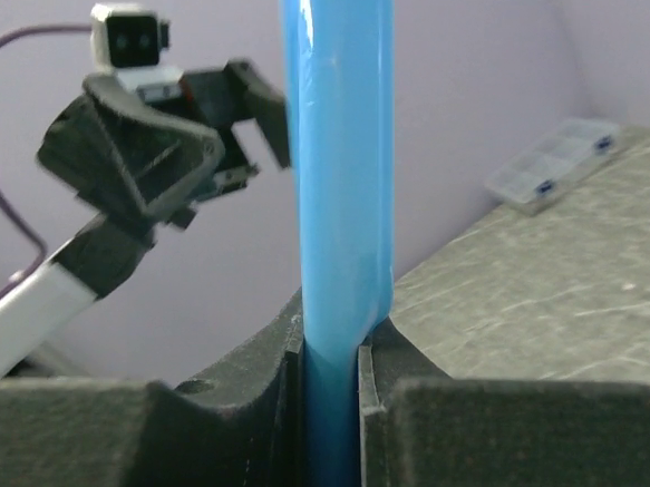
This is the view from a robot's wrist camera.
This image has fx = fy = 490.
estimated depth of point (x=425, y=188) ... 0.845 metres
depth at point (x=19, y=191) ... 0.729 metres
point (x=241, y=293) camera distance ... 0.849 metres
